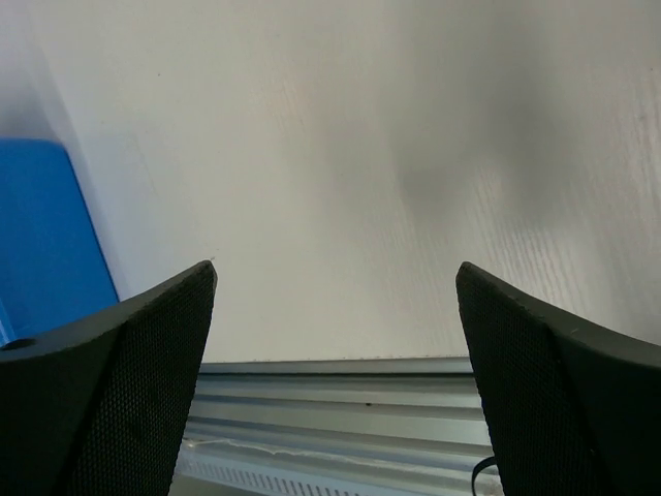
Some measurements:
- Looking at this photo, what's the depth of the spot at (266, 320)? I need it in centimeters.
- ~36.5 cm
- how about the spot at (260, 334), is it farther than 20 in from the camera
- no
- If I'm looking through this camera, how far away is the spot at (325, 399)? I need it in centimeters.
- ~35.2 cm
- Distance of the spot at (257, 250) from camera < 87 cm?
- yes
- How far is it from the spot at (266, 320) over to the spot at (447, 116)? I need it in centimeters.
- ~23.1 cm
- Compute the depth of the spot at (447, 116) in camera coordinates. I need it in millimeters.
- ~249 mm
